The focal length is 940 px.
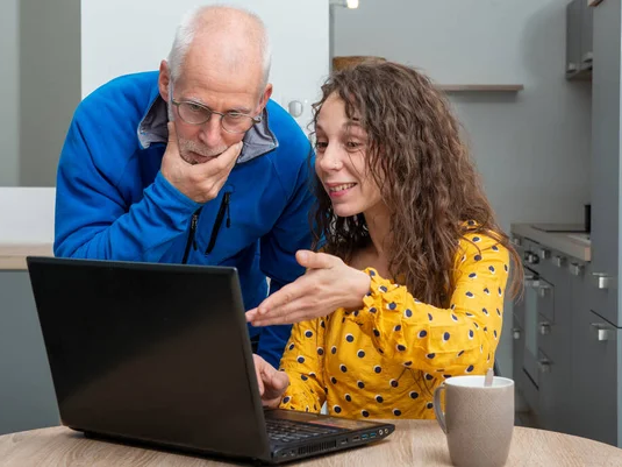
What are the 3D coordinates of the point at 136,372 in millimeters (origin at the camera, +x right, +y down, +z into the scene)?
(-188, 149, 1016)

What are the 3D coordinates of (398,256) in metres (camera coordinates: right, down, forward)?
(0.13, 0.04, 1.44)

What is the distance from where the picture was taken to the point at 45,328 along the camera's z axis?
1099 mm

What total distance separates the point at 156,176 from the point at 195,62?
211 mm

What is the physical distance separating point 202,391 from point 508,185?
3735mm

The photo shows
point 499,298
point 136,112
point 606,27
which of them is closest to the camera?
point 499,298

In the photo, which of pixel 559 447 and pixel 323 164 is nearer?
pixel 559 447

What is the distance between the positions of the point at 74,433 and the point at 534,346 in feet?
9.81

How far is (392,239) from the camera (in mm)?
1495

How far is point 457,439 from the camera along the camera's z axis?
0.98 meters

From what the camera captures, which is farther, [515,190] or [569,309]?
[515,190]

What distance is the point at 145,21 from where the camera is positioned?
299cm

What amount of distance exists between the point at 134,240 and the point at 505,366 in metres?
3.33

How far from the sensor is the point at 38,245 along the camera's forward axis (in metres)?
2.85

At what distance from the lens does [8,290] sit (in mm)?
2750

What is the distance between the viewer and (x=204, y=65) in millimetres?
1449

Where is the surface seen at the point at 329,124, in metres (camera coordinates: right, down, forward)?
(0.03, -0.17, 1.43)

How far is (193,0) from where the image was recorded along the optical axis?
9.84 ft

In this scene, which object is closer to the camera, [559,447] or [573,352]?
[559,447]

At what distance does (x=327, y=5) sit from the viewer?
2.96m

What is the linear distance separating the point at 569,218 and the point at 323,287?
12.0ft

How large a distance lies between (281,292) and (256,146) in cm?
65

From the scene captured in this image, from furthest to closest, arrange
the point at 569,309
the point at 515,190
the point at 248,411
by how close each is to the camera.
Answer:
the point at 515,190, the point at 569,309, the point at 248,411
